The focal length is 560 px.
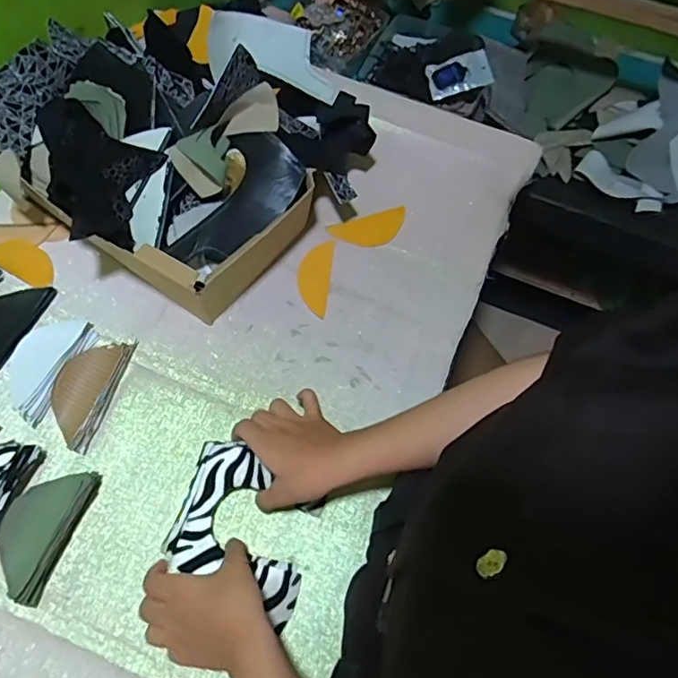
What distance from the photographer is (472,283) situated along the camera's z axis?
708 millimetres

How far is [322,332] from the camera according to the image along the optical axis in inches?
25.78

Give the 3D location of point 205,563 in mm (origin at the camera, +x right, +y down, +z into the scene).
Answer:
(-127, 209, 522)

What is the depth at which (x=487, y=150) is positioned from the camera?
76.4 cm

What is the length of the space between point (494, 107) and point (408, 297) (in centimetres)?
41.2

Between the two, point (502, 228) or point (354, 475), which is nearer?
point (354, 475)

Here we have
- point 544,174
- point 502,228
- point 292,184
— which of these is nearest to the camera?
point 292,184

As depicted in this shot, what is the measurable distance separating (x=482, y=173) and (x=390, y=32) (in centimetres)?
39.4

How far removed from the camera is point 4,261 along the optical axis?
0.626 meters

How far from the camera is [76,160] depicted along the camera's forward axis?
593mm

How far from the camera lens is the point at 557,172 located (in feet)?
2.993

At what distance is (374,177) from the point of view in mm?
741

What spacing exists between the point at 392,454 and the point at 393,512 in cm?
4.8

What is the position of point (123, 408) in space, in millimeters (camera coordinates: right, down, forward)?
(-234, 74, 586)

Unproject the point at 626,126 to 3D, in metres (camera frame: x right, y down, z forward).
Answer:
(0.444, -0.334, 0.902)

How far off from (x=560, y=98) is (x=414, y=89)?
10.10 inches

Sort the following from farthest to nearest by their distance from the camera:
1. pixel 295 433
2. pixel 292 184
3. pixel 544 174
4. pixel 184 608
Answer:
pixel 544 174 > pixel 292 184 > pixel 295 433 > pixel 184 608

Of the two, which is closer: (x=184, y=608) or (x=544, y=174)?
(x=184, y=608)

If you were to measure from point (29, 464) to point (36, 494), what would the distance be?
0.133ft

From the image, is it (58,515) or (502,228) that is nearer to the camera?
(58,515)

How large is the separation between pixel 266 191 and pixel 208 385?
0.226 metres

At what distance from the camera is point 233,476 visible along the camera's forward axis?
21.72 inches

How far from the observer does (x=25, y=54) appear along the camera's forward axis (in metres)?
0.590
